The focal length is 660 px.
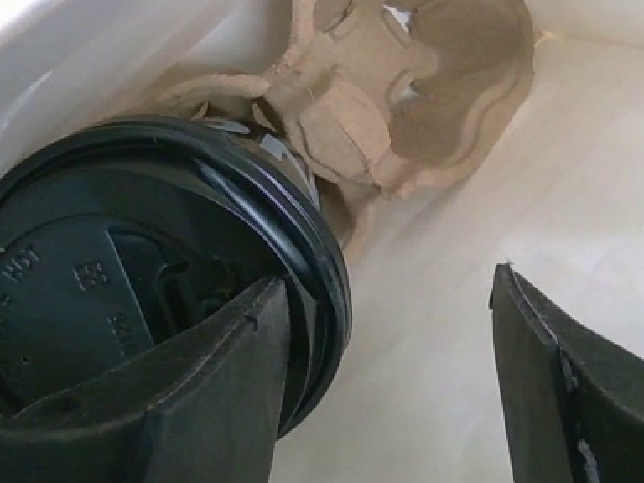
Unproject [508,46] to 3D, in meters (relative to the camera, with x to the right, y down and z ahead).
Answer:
(0.081, -0.085, 0.274)

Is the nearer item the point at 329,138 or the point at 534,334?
the point at 534,334

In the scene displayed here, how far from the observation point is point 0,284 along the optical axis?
0.163m

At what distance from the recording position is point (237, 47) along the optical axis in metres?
0.281

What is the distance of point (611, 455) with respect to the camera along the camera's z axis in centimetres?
6.6

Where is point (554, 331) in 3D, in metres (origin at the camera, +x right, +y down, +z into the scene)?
(0.037, 0.014, 0.103)

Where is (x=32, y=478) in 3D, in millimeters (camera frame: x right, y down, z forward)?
(-21, 17, 52)

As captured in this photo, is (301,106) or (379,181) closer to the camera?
(301,106)

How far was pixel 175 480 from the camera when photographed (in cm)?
7.7

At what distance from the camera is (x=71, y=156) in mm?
157

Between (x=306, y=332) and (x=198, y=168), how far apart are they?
4.4 cm

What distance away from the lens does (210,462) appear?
0.089 m

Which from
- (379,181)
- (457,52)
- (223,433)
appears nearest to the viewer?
(223,433)

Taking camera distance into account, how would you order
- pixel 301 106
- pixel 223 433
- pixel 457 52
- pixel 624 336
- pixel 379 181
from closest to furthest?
pixel 223 433 → pixel 624 336 → pixel 301 106 → pixel 379 181 → pixel 457 52

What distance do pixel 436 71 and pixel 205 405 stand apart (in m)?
0.228

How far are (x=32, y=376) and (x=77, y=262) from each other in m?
0.032

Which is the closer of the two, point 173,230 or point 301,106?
point 173,230

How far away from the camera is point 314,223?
0.502 ft

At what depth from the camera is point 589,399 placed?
0.251 ft

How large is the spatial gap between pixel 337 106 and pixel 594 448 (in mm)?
176

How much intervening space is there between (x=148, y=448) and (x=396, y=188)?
0.618 feet

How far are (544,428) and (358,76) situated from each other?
20.3cm

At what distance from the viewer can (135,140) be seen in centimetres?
15.5
